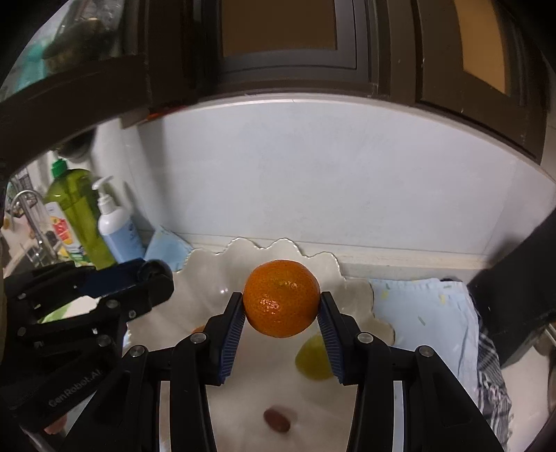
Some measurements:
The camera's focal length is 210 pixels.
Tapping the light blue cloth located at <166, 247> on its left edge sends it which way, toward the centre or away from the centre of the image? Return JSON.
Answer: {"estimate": "toward the centre"}
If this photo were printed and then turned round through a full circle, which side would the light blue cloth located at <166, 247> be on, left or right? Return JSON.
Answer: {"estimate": "left"}
